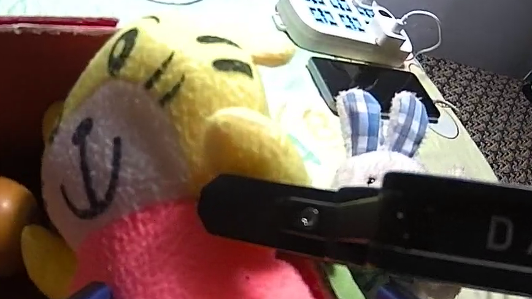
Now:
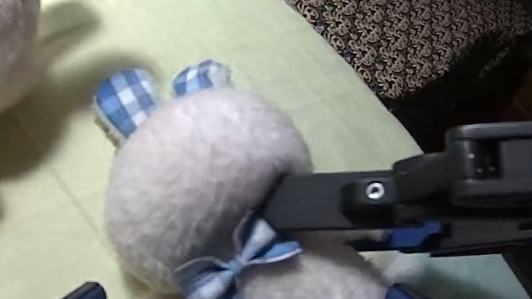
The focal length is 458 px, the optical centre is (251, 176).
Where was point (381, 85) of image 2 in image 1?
hidden
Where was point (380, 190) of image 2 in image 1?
moved
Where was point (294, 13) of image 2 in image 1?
hidden
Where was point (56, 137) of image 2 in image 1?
hidden
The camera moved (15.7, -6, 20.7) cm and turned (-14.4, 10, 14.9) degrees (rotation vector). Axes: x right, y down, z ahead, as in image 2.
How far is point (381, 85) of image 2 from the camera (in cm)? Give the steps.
Match in image 1: hidden, so can't triangulate
Depth: about 51.1 cm
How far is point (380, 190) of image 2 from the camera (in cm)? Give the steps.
Match in image 1: it moved, so can't triangulate
Depth: about 12.8 cm
